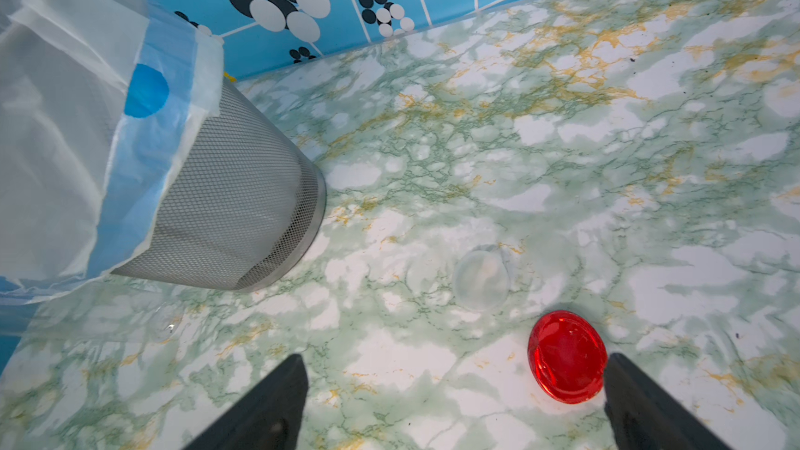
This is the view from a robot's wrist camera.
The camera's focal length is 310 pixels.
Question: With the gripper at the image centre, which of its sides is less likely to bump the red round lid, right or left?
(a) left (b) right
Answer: (a) left

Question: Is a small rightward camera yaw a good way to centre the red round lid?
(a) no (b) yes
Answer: (b) yes

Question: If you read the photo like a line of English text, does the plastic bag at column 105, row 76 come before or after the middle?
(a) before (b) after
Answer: (a) before

